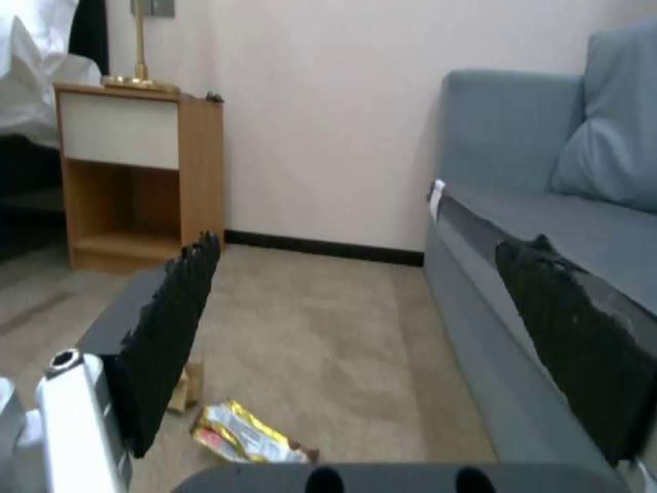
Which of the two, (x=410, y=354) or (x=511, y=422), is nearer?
(x=511, y=422)

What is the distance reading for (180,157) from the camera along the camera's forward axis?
1.013 meters

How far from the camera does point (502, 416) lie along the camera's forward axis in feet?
1.870

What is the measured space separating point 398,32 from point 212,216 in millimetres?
880

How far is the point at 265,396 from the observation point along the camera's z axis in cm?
69.6

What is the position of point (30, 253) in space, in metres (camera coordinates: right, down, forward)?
(-1.075, 0.014, 1.195)

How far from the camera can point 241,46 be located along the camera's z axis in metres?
1.332

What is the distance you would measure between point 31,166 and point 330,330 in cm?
103.1

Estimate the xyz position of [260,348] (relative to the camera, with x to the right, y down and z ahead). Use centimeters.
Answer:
(-17.3, 18.9, 83.4)

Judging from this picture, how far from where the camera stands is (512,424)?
533 mm

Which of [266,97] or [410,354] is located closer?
[410,354]

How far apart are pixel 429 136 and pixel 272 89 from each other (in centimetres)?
64.2

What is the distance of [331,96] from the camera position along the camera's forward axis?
133.4 cm

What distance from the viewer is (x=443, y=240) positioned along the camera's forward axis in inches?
40.33

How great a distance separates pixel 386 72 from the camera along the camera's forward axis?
1.300m

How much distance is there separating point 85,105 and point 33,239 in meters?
0.602

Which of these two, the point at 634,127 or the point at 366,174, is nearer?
the point at 634,127
